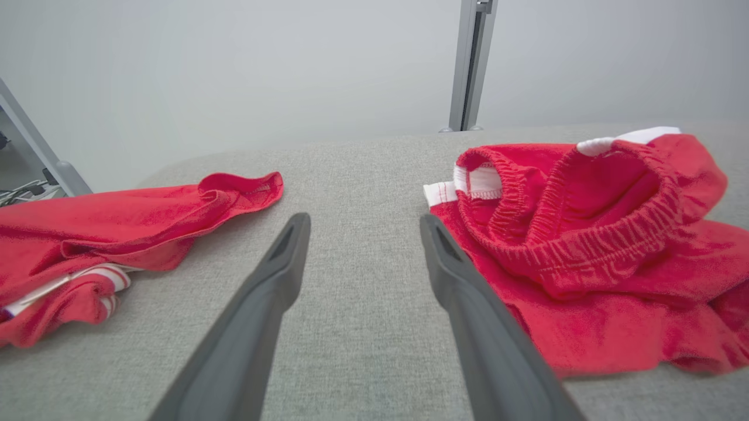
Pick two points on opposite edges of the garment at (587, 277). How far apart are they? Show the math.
Physical span ≈ 12.2 cm
Edges: (585, 141), (589, 374)
Span in pixels = sqrt((589 - 585)^2 + (374 - 141)^2) = 233 px
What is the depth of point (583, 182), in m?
0.174
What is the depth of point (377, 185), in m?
0.276
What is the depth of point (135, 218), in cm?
20.7
